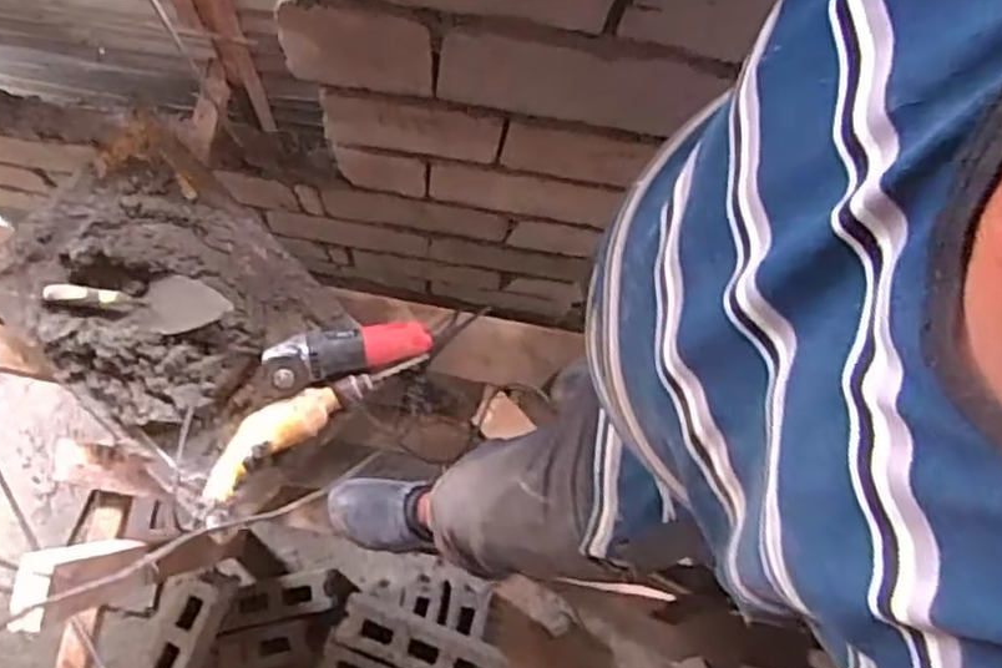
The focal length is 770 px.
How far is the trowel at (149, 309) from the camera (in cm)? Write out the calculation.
Edge pixels: (48, 305), (219, 292)
Real span ≈ 28.1 cm
Span in the image = √((219 − 48)² + (305 − 292)²) = 171 px
Distance = focal length × real span ÷ span in the image = 770 × 28.1 ÷ 171 = 126.5 cm
